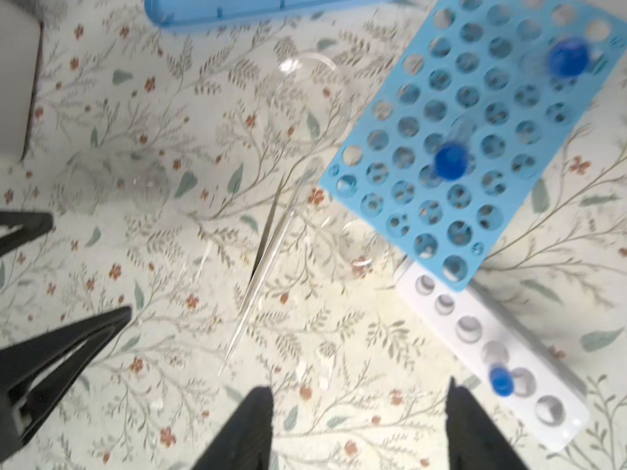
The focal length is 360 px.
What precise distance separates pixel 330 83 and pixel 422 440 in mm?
307

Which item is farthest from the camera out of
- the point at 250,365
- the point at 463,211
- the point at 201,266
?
the point at 201,266

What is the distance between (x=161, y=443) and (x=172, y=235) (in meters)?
0.191

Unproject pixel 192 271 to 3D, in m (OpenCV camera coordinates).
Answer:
(-0.120, 0.033, 0.392)

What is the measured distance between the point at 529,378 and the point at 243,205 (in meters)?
0.281

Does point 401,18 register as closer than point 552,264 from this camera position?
No

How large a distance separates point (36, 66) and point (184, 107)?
24.8 cm

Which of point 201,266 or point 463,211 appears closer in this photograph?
point 463,211

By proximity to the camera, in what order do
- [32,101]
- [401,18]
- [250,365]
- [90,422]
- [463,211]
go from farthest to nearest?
[32,101]
[90,422]
[250,365]
[401,18]
[463,211]

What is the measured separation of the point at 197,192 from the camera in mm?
395

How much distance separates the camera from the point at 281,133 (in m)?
0.361

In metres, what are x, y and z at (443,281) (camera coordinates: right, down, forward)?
(0.088, 0.029, 0.238)

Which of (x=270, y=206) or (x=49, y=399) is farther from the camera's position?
(x=270, y=206)

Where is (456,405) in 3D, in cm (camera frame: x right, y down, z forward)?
(3.6, 4.0, 9.0)

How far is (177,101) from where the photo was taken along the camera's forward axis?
0.412 metres

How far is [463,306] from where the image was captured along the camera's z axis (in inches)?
9.61

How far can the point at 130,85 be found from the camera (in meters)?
0.440

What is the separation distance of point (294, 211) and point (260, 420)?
10.72 inches

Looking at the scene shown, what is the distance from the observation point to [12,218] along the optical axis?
0.885 ft

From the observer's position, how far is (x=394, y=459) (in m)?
0.306

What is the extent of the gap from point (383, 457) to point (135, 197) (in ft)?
1.152

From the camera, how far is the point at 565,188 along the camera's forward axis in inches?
10.25

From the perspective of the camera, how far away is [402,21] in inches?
12.48
